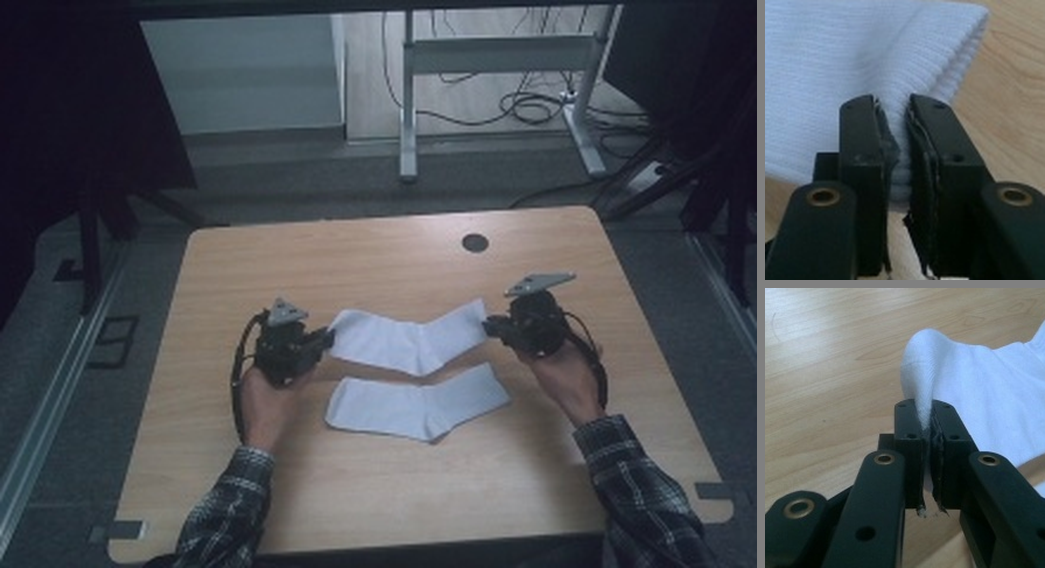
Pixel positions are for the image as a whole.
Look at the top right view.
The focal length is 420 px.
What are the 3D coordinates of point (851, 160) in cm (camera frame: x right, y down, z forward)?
(-1.0, 0.4, 7.3)

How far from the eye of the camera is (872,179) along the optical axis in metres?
0.073

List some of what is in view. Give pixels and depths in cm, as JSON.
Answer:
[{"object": "ribbed cuff", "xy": [872, 83], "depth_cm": 11.2}]

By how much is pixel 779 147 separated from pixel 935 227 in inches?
2.17

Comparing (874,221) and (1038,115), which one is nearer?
(874,221)

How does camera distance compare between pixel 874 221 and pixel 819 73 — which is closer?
pixel 874 221

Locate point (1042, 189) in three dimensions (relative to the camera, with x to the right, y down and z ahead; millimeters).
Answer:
(52, 19, 168)

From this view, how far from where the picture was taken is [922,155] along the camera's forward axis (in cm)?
8.2

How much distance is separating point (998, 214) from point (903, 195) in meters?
0.025

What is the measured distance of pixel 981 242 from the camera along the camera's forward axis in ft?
0.246

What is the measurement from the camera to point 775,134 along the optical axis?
0.115 metres

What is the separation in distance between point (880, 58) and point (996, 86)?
0.273ft

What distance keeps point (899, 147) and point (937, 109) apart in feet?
0.039

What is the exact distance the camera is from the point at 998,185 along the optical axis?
0.077 metres

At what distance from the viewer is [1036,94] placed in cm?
18.7

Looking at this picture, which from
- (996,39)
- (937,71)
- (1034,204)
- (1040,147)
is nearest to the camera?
(1034,204)

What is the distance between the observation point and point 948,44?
11.7 cm

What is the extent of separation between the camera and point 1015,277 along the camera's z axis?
0.062m
